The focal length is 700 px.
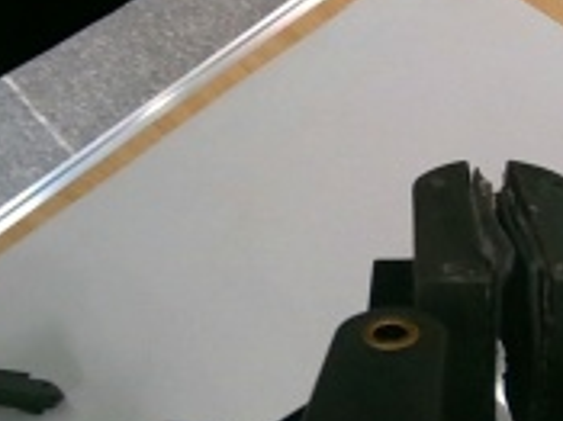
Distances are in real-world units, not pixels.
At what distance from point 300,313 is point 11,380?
149 millimetres

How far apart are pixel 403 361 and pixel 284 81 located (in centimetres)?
43.5

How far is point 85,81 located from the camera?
1.502m

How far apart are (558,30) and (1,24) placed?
986 mm

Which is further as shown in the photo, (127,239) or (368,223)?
(127,239)

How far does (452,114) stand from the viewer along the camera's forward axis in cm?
44.0

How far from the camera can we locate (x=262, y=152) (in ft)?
1.520

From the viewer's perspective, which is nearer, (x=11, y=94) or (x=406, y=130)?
(x=406, y=130)

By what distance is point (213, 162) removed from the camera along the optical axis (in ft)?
1.539

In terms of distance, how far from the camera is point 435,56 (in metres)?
0.467

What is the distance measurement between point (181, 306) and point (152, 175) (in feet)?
0.320

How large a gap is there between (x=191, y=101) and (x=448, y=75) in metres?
0.178

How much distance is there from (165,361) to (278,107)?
6.99 inches

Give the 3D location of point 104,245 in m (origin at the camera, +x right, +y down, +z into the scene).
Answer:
(-0.103, 0.021, 0.457)

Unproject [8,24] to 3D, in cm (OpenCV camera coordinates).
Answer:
(-42.2, -29.9, 121.0)

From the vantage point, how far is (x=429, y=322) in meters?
0.072

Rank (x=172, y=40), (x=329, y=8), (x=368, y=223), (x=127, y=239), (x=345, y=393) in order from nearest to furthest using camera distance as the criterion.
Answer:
(x=345, y=393) < (x=368, y=223) < (x=127, y=239) < (x=329, y=8) < (x=172, y=40)

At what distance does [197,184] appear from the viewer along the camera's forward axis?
1.520 feet

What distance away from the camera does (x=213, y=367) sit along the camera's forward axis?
0.399 metres

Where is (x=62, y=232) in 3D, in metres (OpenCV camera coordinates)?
(-0.131, 0.013, 0.471)

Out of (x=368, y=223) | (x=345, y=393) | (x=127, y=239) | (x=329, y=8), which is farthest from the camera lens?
(x=329, y=8)

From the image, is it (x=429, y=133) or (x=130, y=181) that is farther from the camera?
(x=130, y=181)

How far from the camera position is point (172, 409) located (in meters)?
0.394
